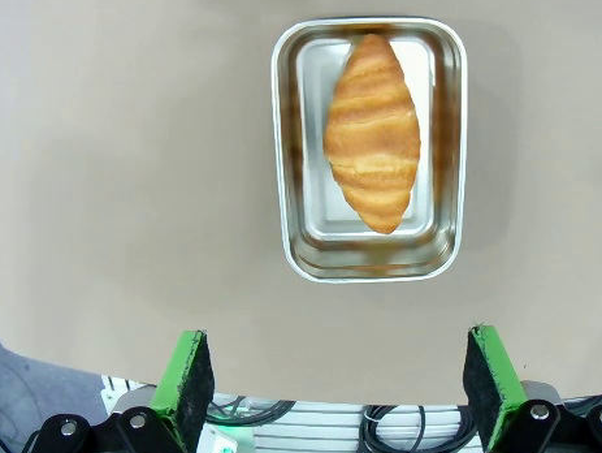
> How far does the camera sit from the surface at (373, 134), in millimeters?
around 307mm
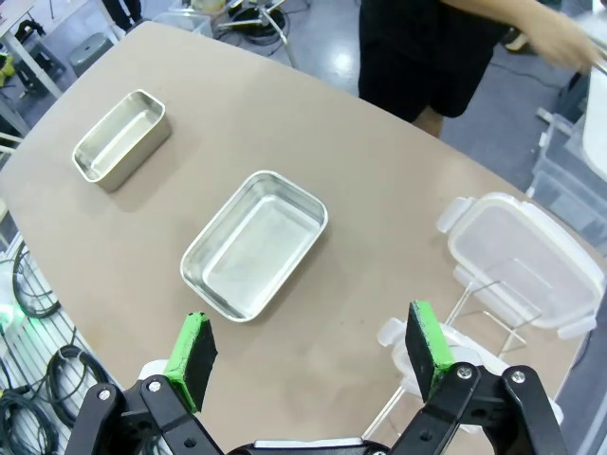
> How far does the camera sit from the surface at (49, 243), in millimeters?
around 530mm
